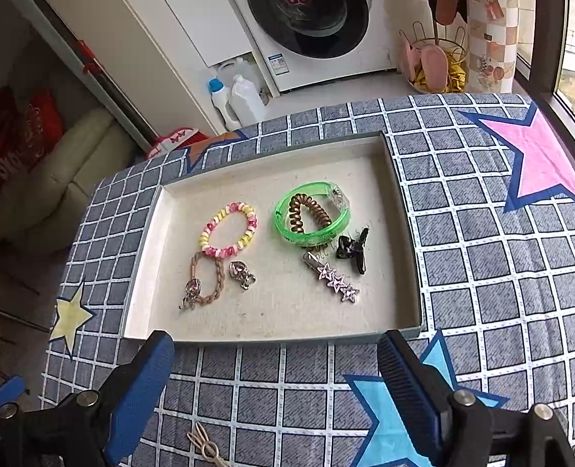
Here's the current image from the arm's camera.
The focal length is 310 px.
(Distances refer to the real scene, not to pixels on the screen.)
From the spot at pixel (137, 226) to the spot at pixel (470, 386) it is 45.3cm.
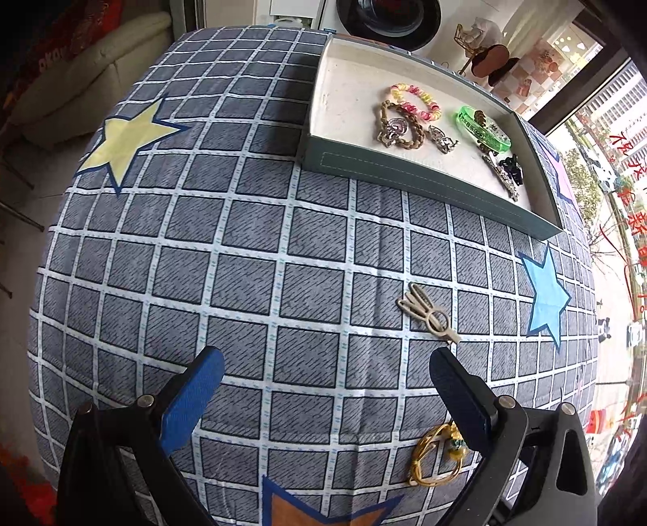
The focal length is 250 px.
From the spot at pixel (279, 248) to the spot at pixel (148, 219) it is 10.2cm.
